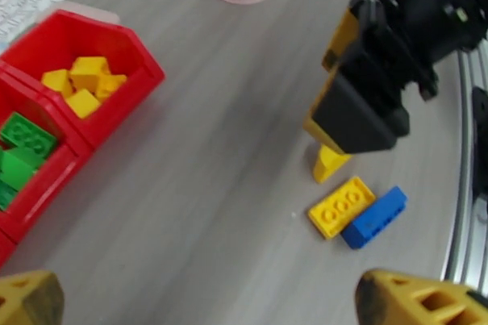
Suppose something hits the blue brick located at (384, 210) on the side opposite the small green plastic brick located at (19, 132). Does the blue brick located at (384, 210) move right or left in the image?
left
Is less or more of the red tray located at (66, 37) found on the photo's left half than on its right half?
more
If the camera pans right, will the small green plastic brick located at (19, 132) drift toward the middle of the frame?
no
